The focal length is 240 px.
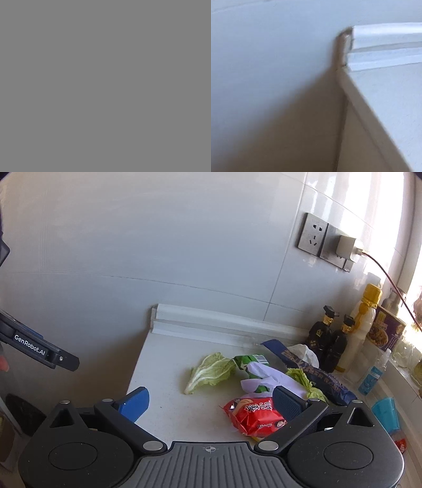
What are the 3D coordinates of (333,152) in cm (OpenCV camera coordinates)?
(3.6, 14.9, 51.4)

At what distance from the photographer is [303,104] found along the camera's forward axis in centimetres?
38.9

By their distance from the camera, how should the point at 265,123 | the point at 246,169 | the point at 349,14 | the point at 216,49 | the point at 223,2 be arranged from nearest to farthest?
the point at 223,2 → the point at 216,49 → the point at 349,14 → the point at 265,123 → the point at 246,169

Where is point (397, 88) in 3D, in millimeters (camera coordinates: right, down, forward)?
(115, 1, 320)

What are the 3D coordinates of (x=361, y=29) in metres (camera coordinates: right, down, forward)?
(0.061, -0.082, 0.325)

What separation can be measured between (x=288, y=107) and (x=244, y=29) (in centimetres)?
15.7

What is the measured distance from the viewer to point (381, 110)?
28.6 cm

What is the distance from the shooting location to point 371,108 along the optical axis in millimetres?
288

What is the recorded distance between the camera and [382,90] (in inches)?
12.44

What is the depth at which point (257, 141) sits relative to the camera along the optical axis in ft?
1.33

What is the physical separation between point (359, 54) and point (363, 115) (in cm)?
9.5

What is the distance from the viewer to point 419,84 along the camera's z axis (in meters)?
0.33

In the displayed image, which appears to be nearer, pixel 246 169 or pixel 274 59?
pixel 274 59

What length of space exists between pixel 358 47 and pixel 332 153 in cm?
27.2

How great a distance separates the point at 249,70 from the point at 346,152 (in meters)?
0.27

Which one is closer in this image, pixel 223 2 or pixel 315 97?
pixel 223 2

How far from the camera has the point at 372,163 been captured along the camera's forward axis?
1.140ft

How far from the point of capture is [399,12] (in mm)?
334

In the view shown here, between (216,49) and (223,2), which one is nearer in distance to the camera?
(223,2)

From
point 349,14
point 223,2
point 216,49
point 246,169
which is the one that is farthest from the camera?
point 246,169

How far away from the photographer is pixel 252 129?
0.38 m

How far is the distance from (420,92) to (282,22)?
0.21m

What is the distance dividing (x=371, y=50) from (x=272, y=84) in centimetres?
15.5
